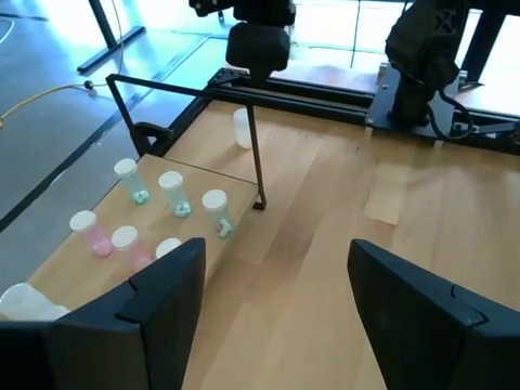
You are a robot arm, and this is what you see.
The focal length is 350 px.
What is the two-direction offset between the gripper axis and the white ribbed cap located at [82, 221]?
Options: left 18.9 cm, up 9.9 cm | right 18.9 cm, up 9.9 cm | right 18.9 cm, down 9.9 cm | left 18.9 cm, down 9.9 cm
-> left 18.9 cm, down 9.9 cm
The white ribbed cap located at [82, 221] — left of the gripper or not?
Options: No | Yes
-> Yes
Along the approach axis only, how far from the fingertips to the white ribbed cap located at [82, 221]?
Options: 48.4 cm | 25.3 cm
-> 25.3 cm
